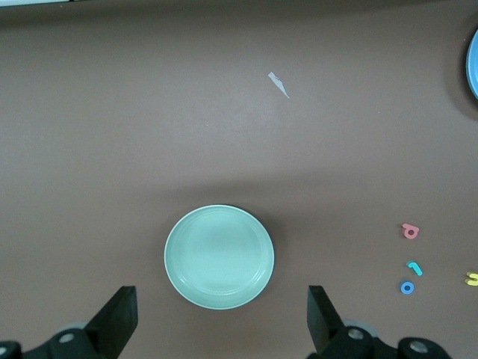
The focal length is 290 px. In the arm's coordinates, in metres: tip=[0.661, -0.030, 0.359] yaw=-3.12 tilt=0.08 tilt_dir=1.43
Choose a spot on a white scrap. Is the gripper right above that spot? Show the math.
White scrap: pixel (272, 76)
Spot straight below the gripper: (238, 184)
Gap right in the image ~ 0.065 m
Gap up in the image ~ 0.188 m
Image right, in the arm's axes = (cos(yaw), sin(yaw)) = (cos(-3.12), sin(-3.12)) = (-1.000, -0.022)
Image up, in the arm's axes = (-sin(yaw), cos(yaw)) = (0.022, -1.000)
Move = gap right * image right + gap up * image up = 0.065 * (-1.000, -0.022) + 0.188 * (0.022, -1.000) = (-0.061, -0.189) m
New position = tip + move = (0.661, -0.030) + (-0.061, -0.189) = (0.600, -0.219) m
Length of the move = sqrt((-0.061)**2 + (-0.189)**2) = 0.199 m
Lined up (within 0.02 m)? 0.199 >= 0.02, so no
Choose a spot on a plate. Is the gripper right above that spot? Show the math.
Plate: pixel (218, 250)
Spot straight below the gripper: (238, 184)
Gap right in the image ~ -0.040 m
Gap up in the image ~ -0.122 m
Image right, in the arm's axes = (cos(yaw), sin(yaw)) = (cos(-3.12), sin(-3.12)) = (-1.000, -0.022)
Image up, in the arm's axes = (-sin(yaw), cos(yaw)) = (0.022, -1.000)
Move = gap right * image right + gap up * image up = -0.040 * (-1.000, -0.022) + (-0.122) * (0.022, -1.000) = (0.037, 0.123) m
New position = tip + move = (0.661, -0.030) + (0.037, 0.123) = (0.698, 0.093) m
Length of the move = sqrt(0.037**2 + 0.123**2) = 0.128 m
Lined up (within 0.02 m)? 0.128 >= 0.02, so no
